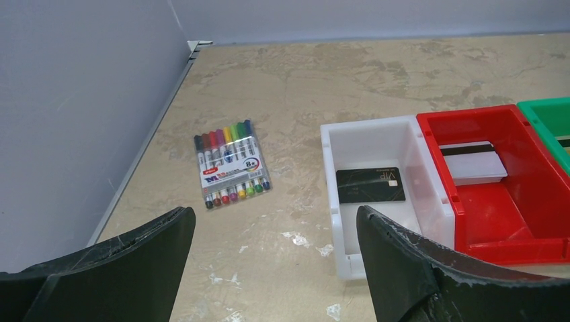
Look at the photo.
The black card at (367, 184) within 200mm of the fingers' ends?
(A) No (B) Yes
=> A
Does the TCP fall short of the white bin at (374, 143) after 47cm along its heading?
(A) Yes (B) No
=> B
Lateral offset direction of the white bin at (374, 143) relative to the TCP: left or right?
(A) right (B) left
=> A
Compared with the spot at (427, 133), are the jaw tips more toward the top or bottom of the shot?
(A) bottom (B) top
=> A
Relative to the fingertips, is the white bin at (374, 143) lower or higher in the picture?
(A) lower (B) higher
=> B
